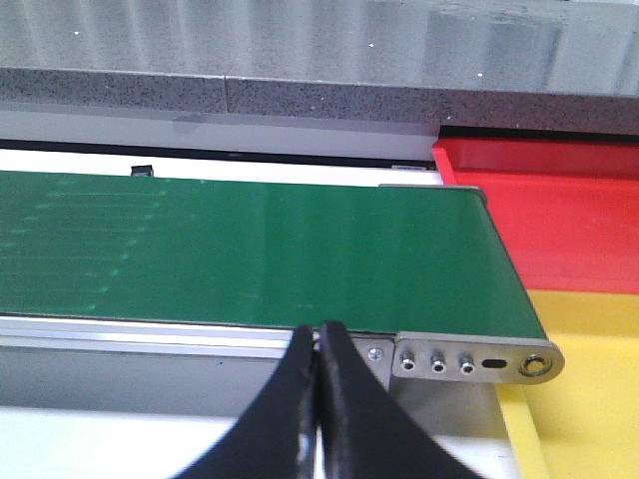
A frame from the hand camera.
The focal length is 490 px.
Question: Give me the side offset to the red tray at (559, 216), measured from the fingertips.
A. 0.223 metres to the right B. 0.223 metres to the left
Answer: A

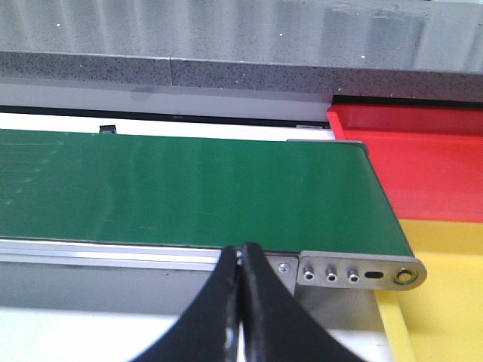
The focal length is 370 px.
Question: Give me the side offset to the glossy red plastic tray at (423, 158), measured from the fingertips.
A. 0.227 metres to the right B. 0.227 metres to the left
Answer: A

